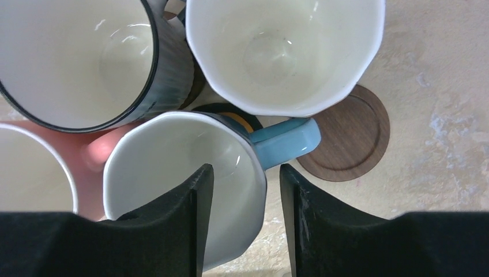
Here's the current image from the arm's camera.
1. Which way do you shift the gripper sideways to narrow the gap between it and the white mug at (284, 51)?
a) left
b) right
b
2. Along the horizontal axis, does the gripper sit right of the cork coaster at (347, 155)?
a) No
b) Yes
a
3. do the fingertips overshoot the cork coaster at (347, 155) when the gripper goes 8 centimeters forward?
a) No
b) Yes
b
